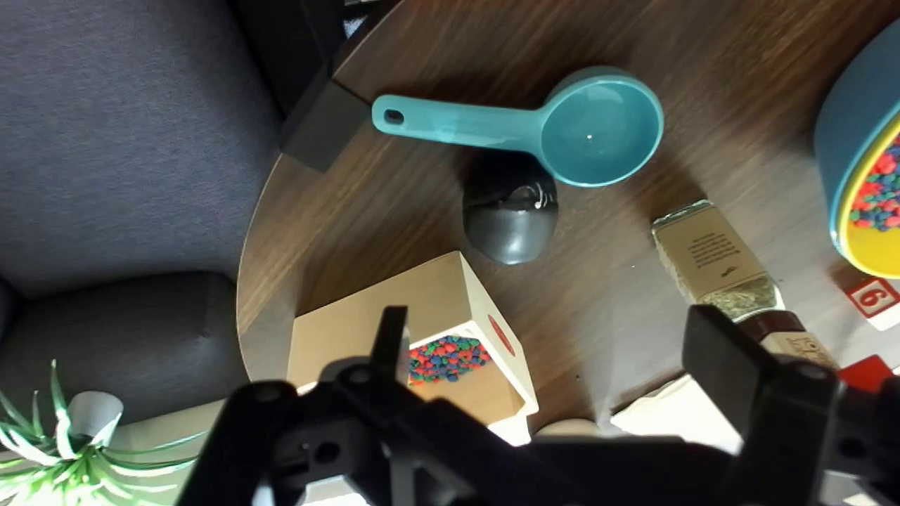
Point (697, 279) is 58 millimeters above the table.
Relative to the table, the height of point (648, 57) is 0 millimeters.
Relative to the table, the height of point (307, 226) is 0 millimeters.
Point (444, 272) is 15 millimeters above the table.
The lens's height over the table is 247 millimeters.
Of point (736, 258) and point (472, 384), point (472, 384) is lower.
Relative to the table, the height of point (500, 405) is 50 millimeters.
